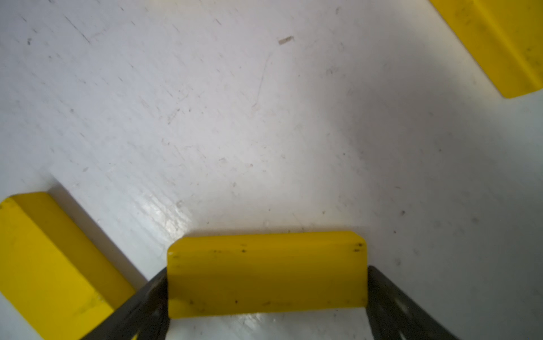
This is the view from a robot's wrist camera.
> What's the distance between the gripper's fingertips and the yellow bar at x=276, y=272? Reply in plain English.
The distance from the fingertips to the yellow bar at x=276, y=272 is 1.2 centimetres.
